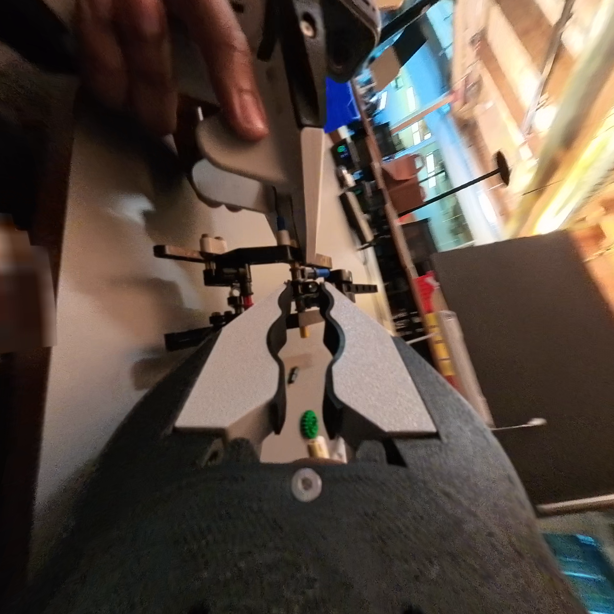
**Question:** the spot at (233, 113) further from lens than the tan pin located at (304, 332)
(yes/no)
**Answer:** no

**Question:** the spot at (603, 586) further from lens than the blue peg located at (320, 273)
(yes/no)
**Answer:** yes

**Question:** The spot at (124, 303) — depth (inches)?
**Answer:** Looks like 5 inches.

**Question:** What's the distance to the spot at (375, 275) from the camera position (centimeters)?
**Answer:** Roughly 75 centimeters from the viewpoint.

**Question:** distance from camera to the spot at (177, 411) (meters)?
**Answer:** Somewhere near 0.07 meters.

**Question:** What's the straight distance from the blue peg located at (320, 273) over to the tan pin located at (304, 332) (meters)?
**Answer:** It's about 0.04 meters.

